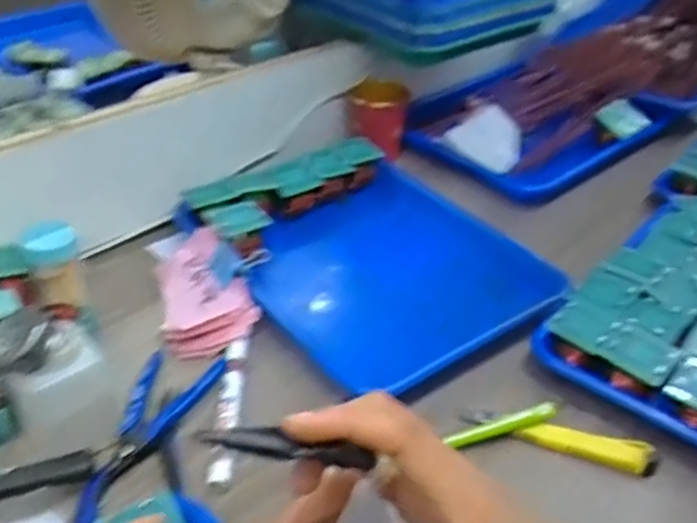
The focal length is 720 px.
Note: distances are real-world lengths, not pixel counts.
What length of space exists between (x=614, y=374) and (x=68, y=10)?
993 mm

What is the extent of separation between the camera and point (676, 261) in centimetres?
64.2

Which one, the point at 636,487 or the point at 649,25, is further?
the point at 649,25

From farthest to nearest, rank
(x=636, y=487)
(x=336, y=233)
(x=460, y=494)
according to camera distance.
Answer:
1. (x=336, y=233)
2. (x=636, y=487)
3. (x=460, y=494)

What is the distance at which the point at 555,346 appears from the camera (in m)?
0.57

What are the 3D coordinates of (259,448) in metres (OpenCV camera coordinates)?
(-0.030, 0.062, 0.238)

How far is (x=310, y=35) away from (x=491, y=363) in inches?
22.31

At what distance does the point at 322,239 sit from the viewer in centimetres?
76.8

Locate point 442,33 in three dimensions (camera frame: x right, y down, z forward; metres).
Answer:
(0.102, -0.249, 0.784)

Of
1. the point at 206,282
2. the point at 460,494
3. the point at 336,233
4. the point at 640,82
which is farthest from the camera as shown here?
the point at 640,82

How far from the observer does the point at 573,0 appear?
1113 mm

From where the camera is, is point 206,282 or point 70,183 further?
point 70,183

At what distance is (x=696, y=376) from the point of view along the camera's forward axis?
530mm

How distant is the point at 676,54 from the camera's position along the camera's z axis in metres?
1.11

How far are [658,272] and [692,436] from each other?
0.16m

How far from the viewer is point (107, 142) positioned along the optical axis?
0.91 m

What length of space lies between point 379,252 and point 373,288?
0.04m

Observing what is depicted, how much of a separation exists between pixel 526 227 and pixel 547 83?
7.65 inches

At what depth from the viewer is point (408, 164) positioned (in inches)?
37.22

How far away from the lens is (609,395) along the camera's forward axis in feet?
1.81

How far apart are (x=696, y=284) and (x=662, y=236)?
0.229 feet

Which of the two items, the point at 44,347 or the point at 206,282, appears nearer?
the point at 44,347

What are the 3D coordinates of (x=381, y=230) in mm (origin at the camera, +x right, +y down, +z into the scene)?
(36, -34, 783)
